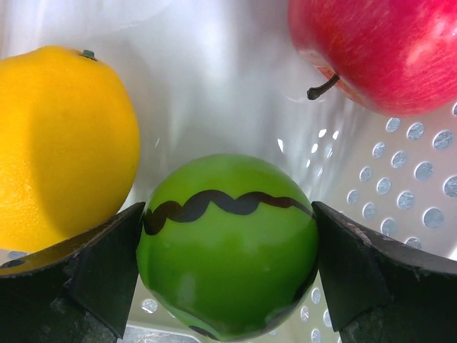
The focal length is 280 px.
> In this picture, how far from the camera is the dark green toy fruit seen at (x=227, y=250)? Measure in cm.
9.4cm
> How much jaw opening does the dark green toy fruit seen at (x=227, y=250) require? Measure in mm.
70mm
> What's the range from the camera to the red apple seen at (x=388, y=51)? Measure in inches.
3.5in
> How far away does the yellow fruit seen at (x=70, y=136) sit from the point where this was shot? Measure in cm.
9.7cm
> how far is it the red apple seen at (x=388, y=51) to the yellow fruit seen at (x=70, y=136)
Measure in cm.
11.1cm
